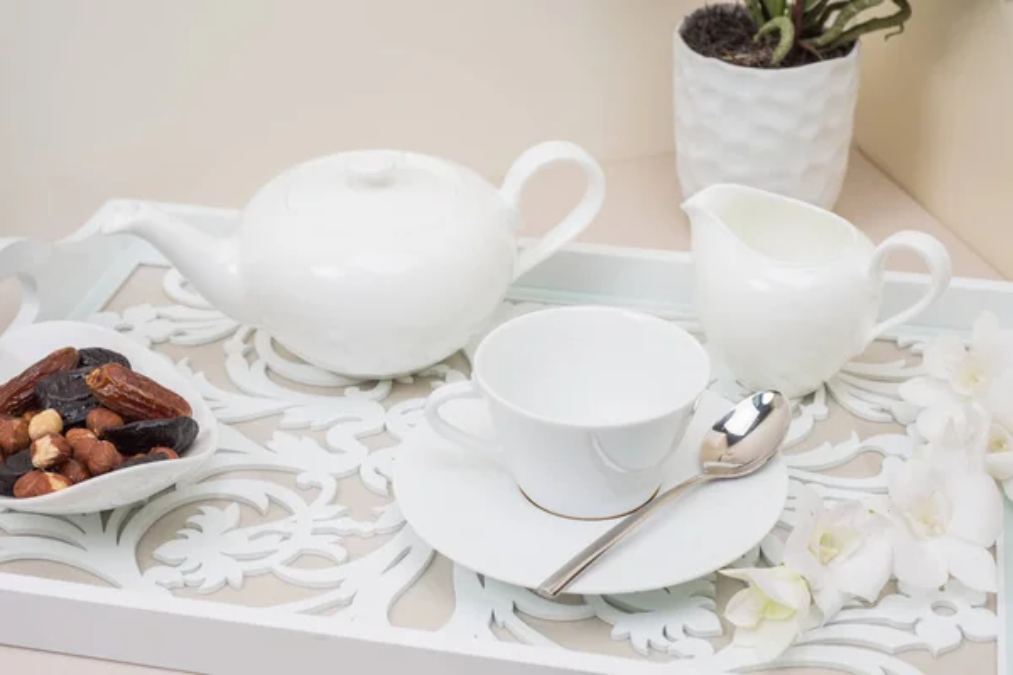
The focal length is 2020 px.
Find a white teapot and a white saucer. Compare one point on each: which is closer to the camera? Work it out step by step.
White teapot: pixel (370, 253), depth ~ 88.4 cm
White saucer: pixel (546, 542), depth ~ 79.3 cm
Depths: 79.3 < 88.4
Closer to the camera: white saucer
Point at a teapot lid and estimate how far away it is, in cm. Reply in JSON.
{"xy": [363, 191], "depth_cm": 90.3}
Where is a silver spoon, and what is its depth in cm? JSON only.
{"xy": [718, 463], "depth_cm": 82.7}
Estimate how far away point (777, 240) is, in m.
0.933
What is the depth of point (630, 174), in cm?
118.4
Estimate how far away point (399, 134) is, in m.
1.184
